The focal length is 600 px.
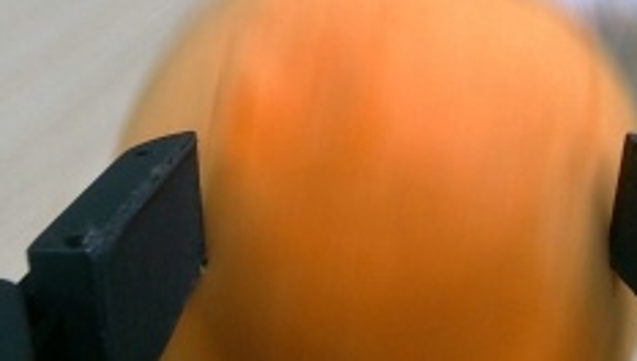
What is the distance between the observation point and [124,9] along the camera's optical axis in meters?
0.270

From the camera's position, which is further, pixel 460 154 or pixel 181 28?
pixel 181 28

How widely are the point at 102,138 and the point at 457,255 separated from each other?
17.1 cm

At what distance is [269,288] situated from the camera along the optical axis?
0.092m

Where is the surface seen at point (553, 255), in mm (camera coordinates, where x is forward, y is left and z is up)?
(89, -36, -11)

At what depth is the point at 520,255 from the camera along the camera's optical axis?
0.088 meters

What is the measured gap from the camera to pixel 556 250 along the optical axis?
8.9 cm

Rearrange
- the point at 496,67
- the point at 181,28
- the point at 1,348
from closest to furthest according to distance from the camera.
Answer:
the point at 1,348 → the point at 496,67 → the point at 181,28

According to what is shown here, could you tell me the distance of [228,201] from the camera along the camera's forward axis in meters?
0.095

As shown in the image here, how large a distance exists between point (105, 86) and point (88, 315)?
0.629 feet

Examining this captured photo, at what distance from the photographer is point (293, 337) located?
0.092m

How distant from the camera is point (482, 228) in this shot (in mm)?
88

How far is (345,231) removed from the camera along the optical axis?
0.293 feet

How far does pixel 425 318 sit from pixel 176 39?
0.662ft

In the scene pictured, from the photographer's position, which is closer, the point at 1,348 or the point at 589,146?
the point at 1,348

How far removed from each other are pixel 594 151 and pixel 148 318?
73 millimetres

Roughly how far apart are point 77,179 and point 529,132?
0.551 feet

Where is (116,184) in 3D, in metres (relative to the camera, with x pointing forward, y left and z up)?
(0.078, 0.026, 0.000)

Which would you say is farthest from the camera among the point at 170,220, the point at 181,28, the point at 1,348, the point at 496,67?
the point at 181,28

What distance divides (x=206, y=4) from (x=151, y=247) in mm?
216

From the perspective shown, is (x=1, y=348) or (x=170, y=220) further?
(x=170, y=220)

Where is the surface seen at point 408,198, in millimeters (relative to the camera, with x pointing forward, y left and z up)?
(88, -14, -3)

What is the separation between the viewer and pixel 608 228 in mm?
96
